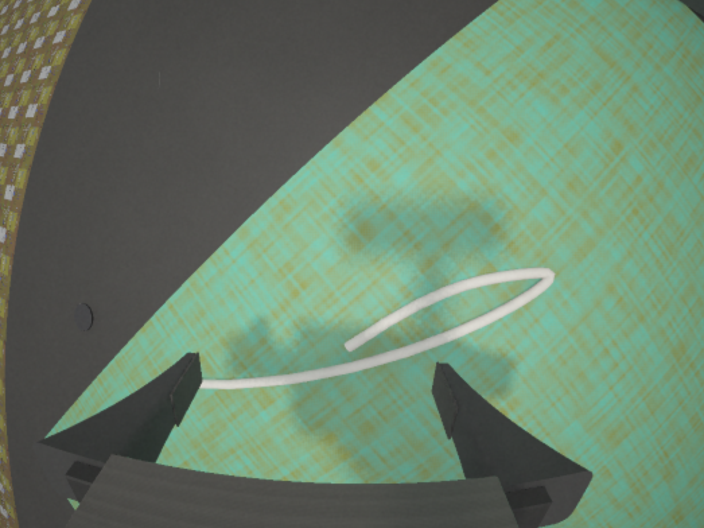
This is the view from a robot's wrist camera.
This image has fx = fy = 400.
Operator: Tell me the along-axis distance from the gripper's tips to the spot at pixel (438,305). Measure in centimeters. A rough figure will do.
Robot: 6 centimeters.
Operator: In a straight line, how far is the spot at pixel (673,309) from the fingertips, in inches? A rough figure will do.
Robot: 7 inches.
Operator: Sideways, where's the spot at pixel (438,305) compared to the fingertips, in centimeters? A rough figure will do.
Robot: Right by 5 centimeters.
